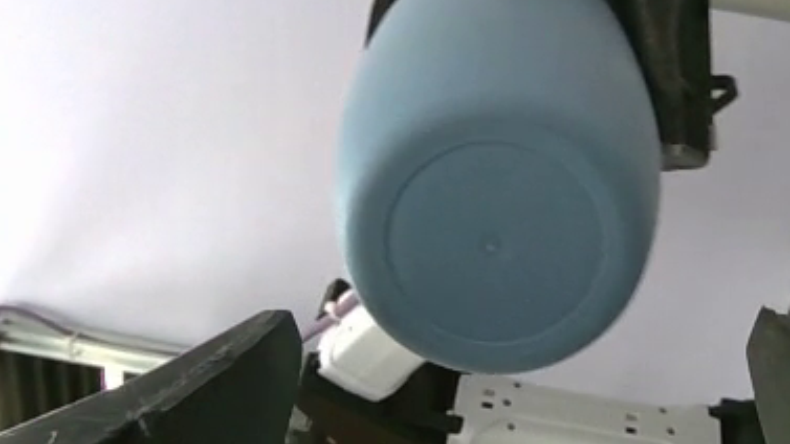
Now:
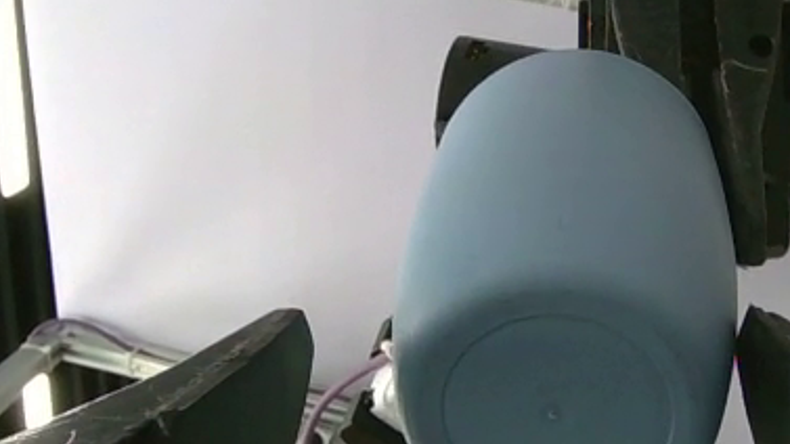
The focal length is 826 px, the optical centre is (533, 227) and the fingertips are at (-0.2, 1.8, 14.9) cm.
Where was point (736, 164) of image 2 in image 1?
[653, 54]
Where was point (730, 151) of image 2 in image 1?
[647, 46]
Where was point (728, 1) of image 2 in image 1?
out of view
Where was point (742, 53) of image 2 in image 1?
out of view
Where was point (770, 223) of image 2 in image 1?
[687, 118]
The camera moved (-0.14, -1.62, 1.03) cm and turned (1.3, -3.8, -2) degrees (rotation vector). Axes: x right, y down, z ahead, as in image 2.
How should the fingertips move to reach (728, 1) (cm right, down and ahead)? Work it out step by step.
Same point in image 1: out of view, so can't triangulate
Depth by eye ≈ 24.3 cm
Right of the camera = (x - centre x) × depth / focal length = (728 - 533) × 24.3 / 826 = 5.7 cm
Down from the camera = (y - centre y) × depth / focal length = (1 - 227) × 24.3 / 826 = -6.6 cm
From the fingertips = (right, down, depth) - fingertips = (5.7, -6.6, 24.3) - (-0.2, 1.8, 14.9) = (5.9, -8.4, 9.4) cm
Would closing now pinch that exact spot? no
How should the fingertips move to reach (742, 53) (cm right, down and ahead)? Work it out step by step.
Same point in image 1: out of view, so can't triangulate
Depth by eye ≈ 23.5 cm
Right of the camera = (x - centre x) × depth / focal length = (742 - 533) × 23.5 / 826 = 5.9 cm
Down from the camera = (y - centre y) × depth / focal length = (53 - 227) × 23.5 / 826 = -5.0 cm
From the fingertips = (right, down, depth) - fingertips = (5.9, -5.0, 23.5) - (-0.2, 1.8, 14.9) = (6.1, -6.8, 8.6) cm
Would closing now pinch that exact spot? no
